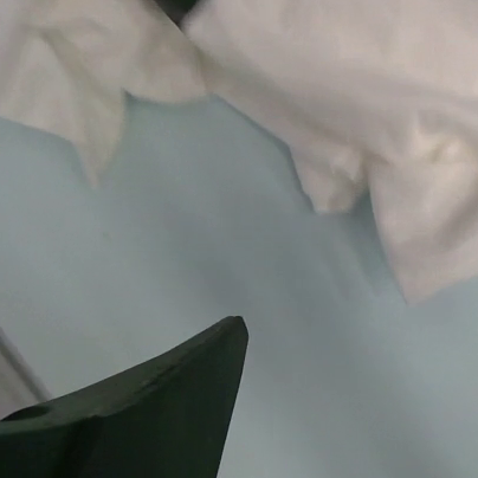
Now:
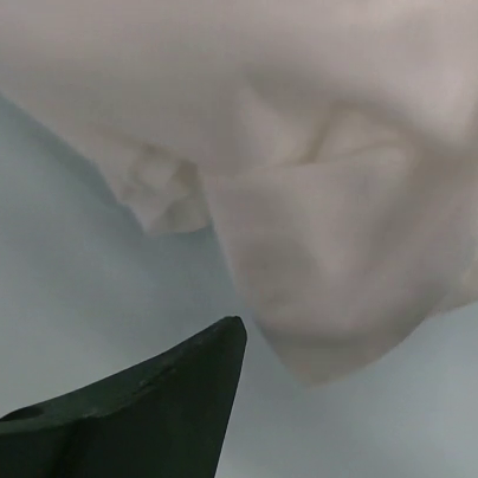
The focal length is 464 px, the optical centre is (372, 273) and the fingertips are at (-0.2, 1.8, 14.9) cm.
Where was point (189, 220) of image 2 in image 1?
[344, 202]
